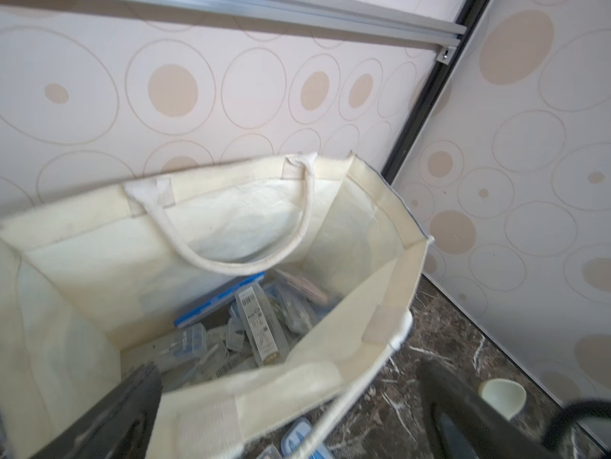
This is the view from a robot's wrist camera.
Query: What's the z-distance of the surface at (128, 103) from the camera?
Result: That's 10.9 inches.
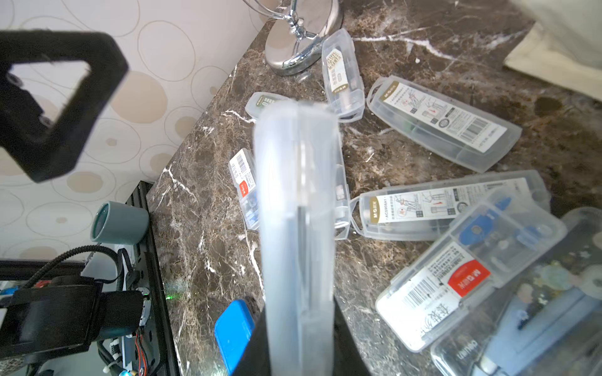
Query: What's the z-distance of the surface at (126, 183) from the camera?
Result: That's 20.9 inches.
